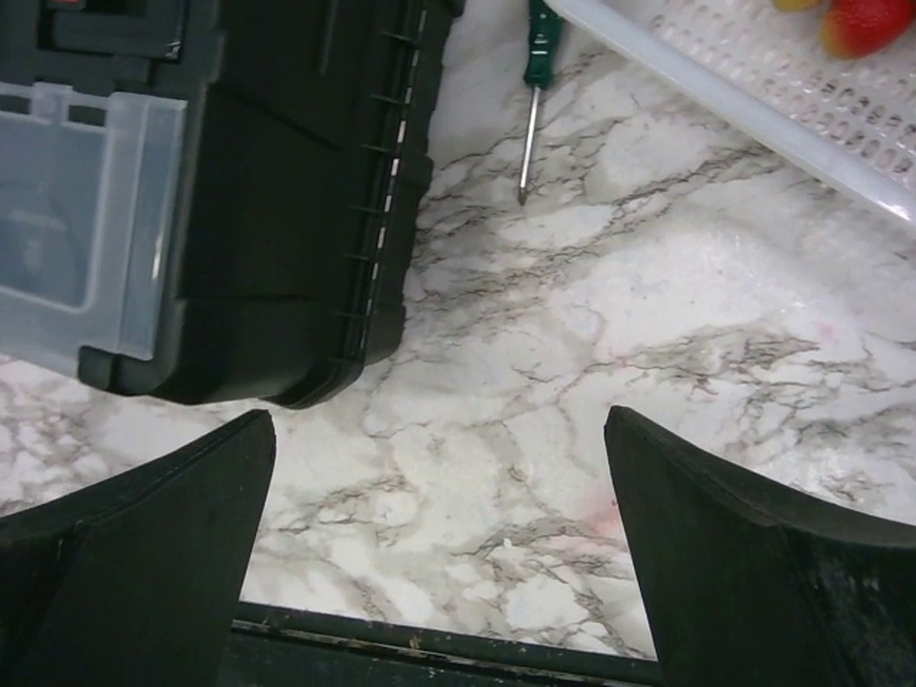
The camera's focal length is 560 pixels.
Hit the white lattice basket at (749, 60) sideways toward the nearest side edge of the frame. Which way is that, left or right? Right
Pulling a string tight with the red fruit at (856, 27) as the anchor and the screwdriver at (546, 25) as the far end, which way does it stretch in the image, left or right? Left
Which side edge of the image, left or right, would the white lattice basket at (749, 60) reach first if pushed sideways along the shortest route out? Right
